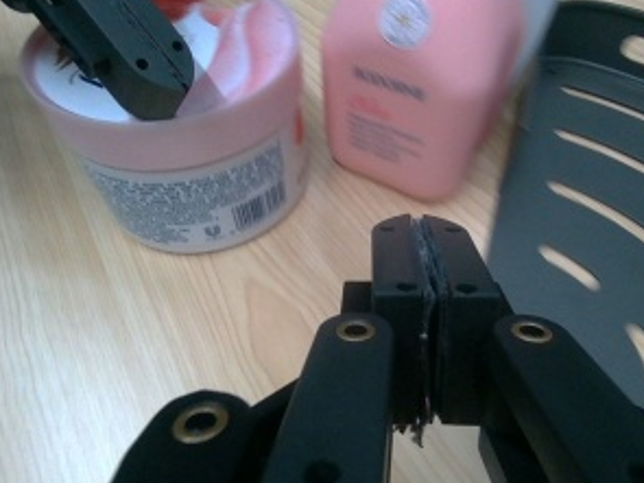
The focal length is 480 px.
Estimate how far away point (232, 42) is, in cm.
17.0
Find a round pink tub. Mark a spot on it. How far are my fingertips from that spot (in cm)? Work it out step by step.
Where the fingertips would meet: at (405, 263), depth ≈ 11.2 cm
Round pink tub: at (169, 160), depth ≈ 15.4 cm
Ahead = object depth − fingertip depth = 15.4 − 11.2 = 4.2 cm
Right of the fingertips ≈ -7.3 cm
Down from the fingertips ≈ -3.1 cm
Total distance = √(ahead² + right² + down²) = √(4.2² + (-7.3)² + (-3.1)²) = 9.0 cm
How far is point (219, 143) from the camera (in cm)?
15.7
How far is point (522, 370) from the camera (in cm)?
6.3
